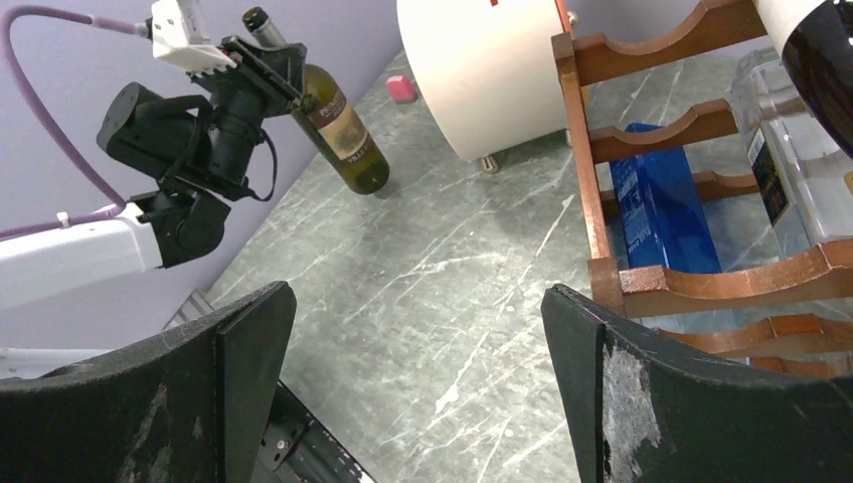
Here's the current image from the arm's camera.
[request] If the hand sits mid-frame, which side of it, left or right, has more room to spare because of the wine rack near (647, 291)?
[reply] Left.
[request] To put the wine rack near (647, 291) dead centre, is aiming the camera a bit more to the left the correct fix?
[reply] No.
